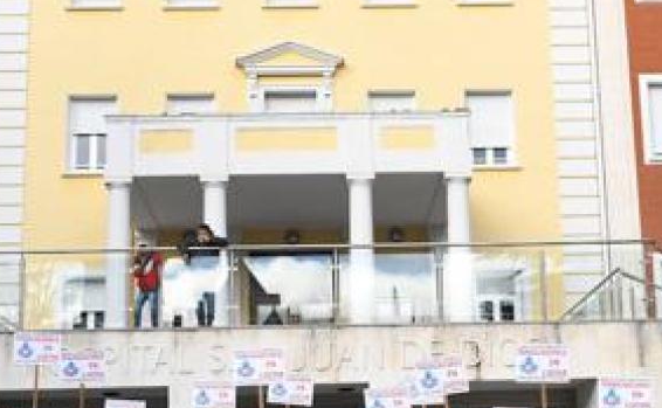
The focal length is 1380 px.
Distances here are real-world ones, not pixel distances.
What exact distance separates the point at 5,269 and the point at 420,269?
5968 mm

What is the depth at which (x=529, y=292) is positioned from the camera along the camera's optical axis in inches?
778

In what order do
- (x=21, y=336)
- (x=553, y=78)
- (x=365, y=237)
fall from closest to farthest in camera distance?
(x=21, y=336), (x=365, y=237), (x=553, y=78)

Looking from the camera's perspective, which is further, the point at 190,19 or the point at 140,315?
the point at 190,19

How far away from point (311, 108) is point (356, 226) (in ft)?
14.0

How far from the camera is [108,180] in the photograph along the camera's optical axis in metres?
23.1

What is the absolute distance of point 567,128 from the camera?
88.1 ft

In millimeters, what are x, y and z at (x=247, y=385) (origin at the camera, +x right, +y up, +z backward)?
(-1121, -2428, -18454)

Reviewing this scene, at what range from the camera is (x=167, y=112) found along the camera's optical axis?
87.0 ft

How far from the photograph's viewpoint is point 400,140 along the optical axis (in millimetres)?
23589

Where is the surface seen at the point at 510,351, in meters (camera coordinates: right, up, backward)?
(2.49, -2.05, -19.21)

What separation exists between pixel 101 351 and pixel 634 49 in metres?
13.3

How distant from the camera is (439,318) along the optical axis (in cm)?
1942

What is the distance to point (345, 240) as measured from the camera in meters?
25.1

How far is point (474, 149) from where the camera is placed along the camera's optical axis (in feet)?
89.2

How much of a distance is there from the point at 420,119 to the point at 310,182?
2198mm

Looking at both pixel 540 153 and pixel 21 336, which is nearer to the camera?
pixel 21 336

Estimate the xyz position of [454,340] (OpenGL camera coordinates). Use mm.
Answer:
(1718, -1908, -19246)

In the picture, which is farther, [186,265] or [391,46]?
[391,46]

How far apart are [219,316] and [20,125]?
8.98 metres

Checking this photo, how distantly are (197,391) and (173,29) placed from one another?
45.1 ft

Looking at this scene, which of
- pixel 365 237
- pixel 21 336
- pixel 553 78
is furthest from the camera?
pixel 553 78

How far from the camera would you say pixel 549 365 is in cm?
1397
